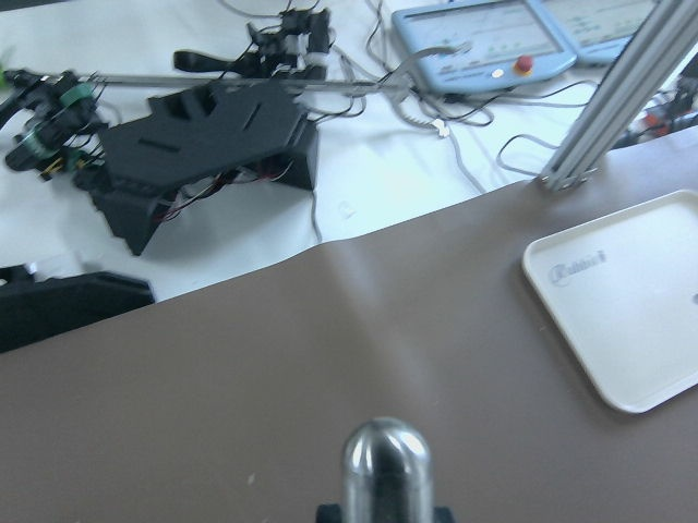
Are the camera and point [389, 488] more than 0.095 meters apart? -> yes
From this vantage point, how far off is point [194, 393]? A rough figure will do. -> 0.52 meters
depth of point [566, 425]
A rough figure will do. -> 0.57 meters
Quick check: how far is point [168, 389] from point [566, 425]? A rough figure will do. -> 0.43 meters
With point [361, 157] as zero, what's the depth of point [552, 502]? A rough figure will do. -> -0.35 meters
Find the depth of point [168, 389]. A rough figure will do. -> 0.52 meters
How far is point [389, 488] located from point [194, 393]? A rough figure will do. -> 0.36 meters
